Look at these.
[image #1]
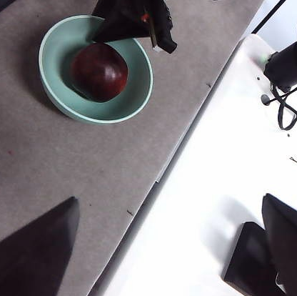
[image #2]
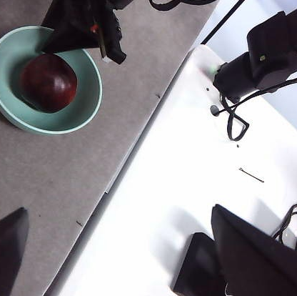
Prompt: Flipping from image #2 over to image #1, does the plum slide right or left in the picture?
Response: Right

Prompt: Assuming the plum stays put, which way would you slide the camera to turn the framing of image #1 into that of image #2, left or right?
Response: Right

